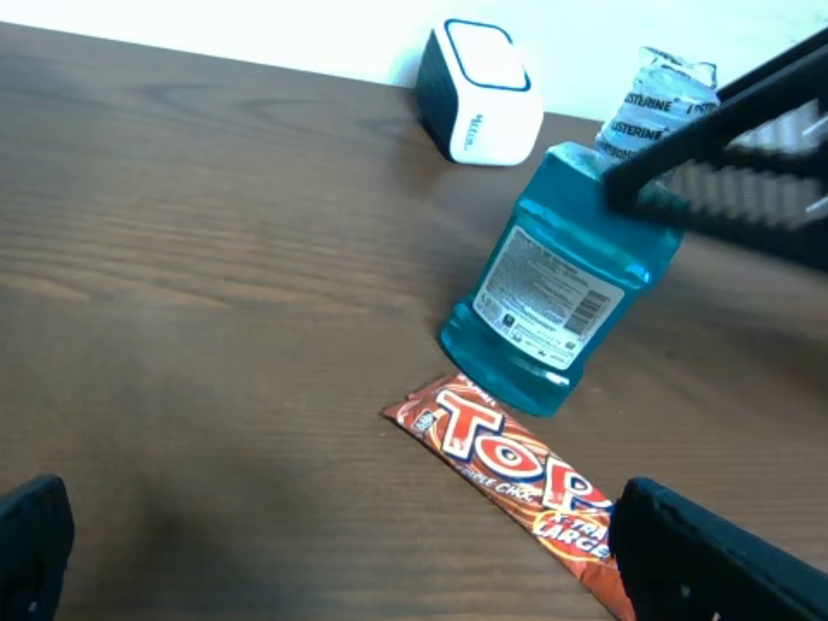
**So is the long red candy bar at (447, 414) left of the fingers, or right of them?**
Right for the long red candy bar.

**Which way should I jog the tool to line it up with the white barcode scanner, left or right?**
I'm going with right.

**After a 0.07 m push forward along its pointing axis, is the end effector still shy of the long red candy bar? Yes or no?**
yes

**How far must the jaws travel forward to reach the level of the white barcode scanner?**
The white barcode scanner is 0.426 m ahead.

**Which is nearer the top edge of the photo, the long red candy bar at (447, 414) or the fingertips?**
The long red candy bar at (447, 414) is closer to the top edge than the fingertips.

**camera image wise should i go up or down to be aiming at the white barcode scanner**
Up, toward the white barcode scanner.

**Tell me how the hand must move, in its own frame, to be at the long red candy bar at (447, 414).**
It's 0.055 m right, 0.099 m down and 0.161 m forward in the gripper's frame.

